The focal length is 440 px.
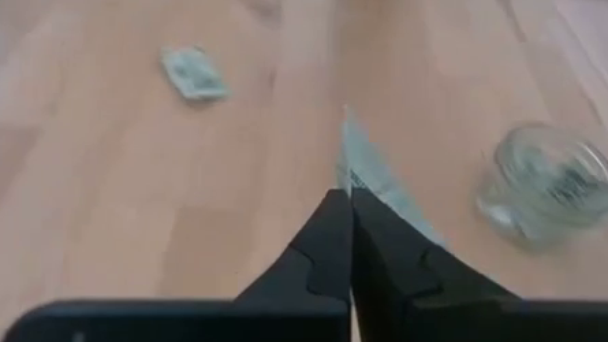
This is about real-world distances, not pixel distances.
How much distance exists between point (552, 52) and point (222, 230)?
1.275 feet

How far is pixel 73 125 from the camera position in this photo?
0.285 meters

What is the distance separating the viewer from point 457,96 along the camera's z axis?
14.72 inches

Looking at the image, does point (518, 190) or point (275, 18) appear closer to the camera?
point (518, 190)

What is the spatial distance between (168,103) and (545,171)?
251 mm

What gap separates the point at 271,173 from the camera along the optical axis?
28.9cm

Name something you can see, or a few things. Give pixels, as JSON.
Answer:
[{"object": "narrow glass cup", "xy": [543, 183]}]

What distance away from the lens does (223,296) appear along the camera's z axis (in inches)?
9.24

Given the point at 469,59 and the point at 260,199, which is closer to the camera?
the point at 260,199

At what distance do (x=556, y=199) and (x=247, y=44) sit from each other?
0.834 feet

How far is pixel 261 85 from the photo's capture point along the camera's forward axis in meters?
0.340

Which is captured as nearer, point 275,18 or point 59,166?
point 59,166

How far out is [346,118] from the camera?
33.3cm

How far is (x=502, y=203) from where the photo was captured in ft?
0.913

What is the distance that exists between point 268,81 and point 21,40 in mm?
186

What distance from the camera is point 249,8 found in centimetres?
40.0

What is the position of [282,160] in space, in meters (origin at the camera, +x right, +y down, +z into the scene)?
(-0.015, -0.007, 0.297)

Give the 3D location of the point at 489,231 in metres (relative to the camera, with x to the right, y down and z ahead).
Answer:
(0.121, 0.039, 0.291)
